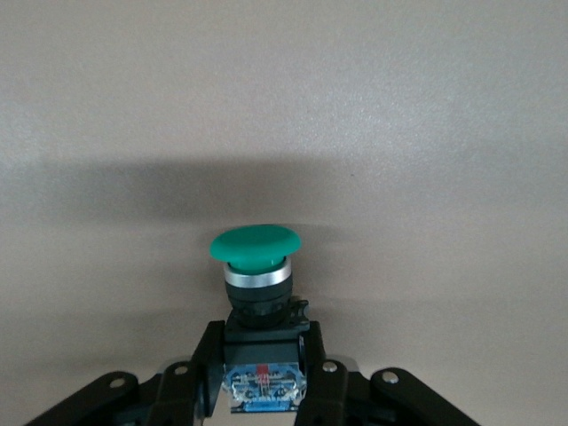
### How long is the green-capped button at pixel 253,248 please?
Roughly 3.6 centimetres.

